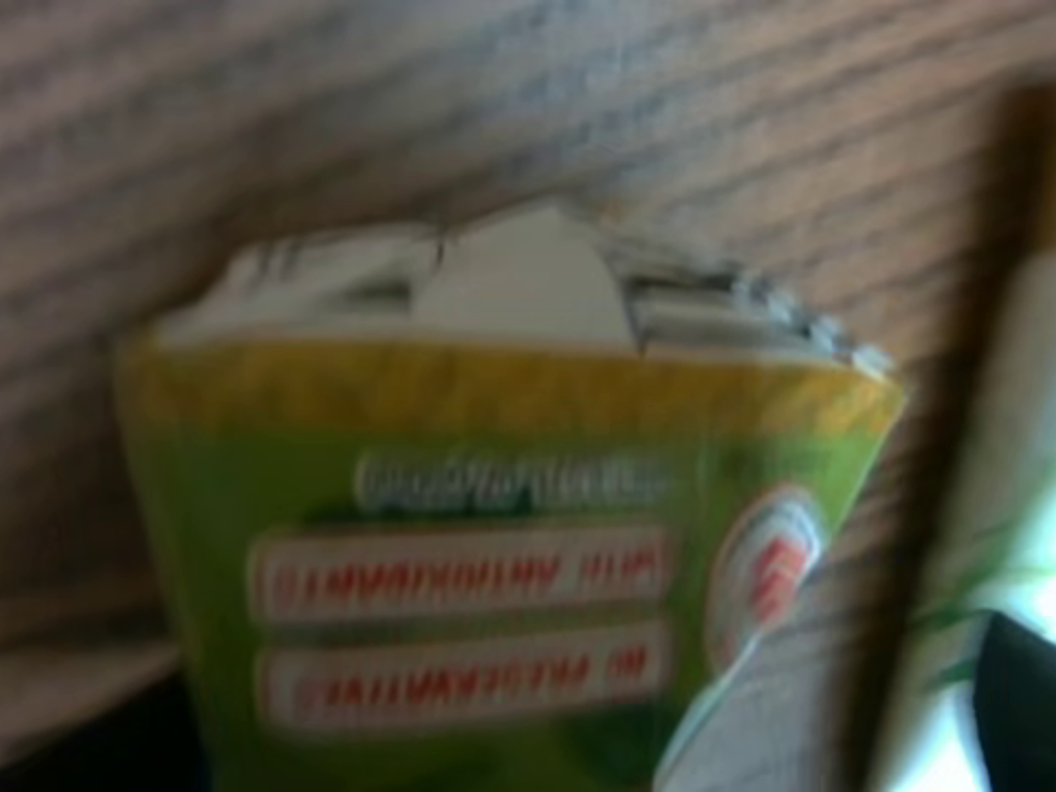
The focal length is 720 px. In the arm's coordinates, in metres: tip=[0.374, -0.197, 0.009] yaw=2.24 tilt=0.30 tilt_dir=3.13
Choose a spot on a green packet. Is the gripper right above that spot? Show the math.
Green packet: at (504, 436)
Where the gripper would land: (594, 587)
Offset right in the picture ≈ -0.015 m
Offset up in the picture ≈ 0.040 m
Picture right, in the arm's axes = (cos(yaw), sin(yaw)) = (cos(2.24), sin(2.24)) = (-0.620, 0.784)
Picture up, in the arm's axes = (-sin(yaw), cos(yaw)) = (-0.784, -0.620)
Move = offset right × picture right + offset up × picture up = -0.015 × (-0.620, 0.784) + 0.040 × (-0.784, -0.620) = (-0.022, -0.037) m
Goal = tip + move = (0.374, -0.197) + (-0.022, -0.037) = (0.352, -0.234) m
Distance to move = √((-0.022)² + (-0.037)²) = 0.043 m
Lined up (within 0.02 m)? 0.043 ≥ 0.02, so no
